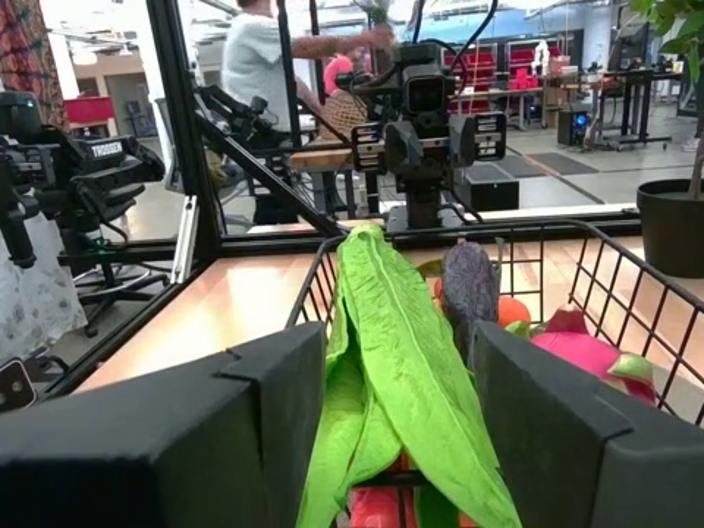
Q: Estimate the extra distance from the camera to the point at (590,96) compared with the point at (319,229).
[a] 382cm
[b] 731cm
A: [a]
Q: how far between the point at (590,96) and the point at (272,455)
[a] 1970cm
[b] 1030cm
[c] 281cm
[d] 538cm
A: [d]
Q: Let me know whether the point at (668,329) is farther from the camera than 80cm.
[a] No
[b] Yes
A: [a]
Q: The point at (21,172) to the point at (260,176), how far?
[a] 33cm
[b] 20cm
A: [a]
